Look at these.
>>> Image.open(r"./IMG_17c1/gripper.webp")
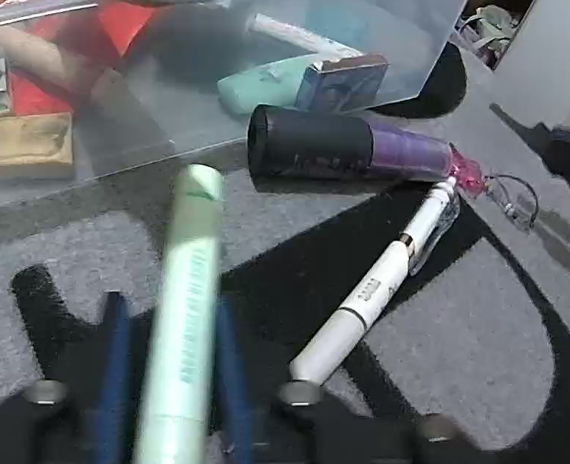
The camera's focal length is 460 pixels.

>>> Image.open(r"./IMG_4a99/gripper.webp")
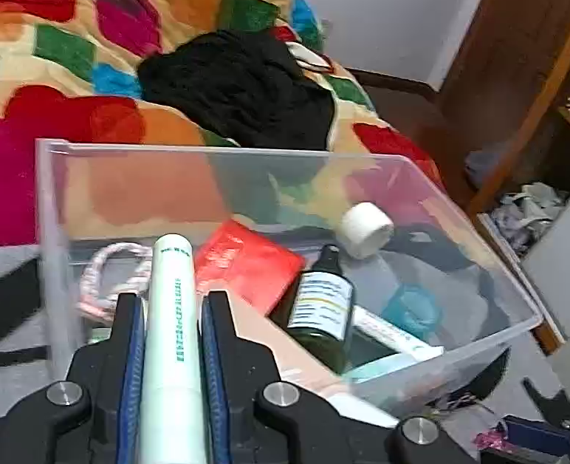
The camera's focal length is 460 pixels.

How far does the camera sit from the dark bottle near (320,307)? About 22.9 cm.
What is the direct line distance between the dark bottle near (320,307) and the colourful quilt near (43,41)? I get 55.0 cm.
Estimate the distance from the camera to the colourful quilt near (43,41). 52.7 cm, roughly.
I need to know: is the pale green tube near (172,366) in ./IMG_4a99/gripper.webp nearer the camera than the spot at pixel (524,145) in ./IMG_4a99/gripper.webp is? Yep.
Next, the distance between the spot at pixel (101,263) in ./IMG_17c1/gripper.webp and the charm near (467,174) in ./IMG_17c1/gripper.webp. Best guess: 17.1 cm.
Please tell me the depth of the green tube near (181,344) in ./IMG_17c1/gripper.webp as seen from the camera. The green tube near (181,344) in ./IMG_17c1/gripper.webp sits about 10.7 cm away.
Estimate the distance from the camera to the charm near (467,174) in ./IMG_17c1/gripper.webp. The depth is 21.1 cm.
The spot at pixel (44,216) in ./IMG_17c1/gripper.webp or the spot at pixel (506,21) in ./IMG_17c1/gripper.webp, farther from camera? The spot at pixel (506,21) in ./IMG_17c1/gripper.webp is further away.
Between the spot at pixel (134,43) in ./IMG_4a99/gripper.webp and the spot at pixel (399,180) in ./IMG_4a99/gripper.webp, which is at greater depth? I think the spot at pixel (134,43) in ./IMG_4a99/gripper.webp.
